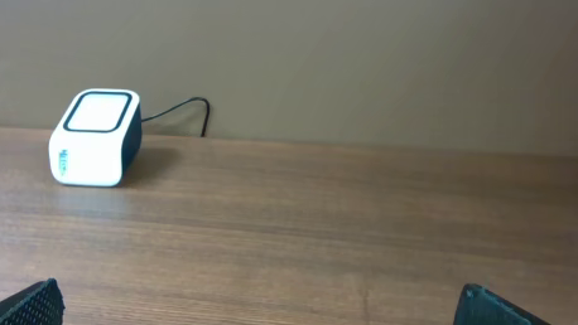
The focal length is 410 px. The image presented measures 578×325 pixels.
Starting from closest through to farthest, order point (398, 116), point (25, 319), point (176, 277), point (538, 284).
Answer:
1. point (25, 319)
2. point (176, 277)
3. point (538, 284)
4. point (398, 116)

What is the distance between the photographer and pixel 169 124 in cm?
62.8

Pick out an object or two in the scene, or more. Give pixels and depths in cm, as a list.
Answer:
- wall [179, 110]: 61.8 cm

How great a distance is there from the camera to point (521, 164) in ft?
1.972

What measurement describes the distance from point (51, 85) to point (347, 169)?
46.6 cm

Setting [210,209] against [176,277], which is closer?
[176,277]

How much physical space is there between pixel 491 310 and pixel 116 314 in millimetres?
305

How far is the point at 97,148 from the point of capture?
46.2 centimetres

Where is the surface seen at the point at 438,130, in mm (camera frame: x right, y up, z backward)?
(221, 48, -625)

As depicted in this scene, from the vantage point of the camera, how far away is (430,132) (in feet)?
2.058

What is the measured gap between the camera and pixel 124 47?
0.575m

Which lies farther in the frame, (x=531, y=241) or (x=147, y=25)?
(x=147, y=25)

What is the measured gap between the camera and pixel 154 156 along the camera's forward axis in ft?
1.830

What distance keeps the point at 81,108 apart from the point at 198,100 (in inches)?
6.70

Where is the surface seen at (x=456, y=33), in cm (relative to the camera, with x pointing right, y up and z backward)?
(22.4, 17.4, -56.2)

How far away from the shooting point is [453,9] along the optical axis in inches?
21.57

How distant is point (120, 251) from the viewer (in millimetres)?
383

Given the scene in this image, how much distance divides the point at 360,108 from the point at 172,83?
0.926 feet
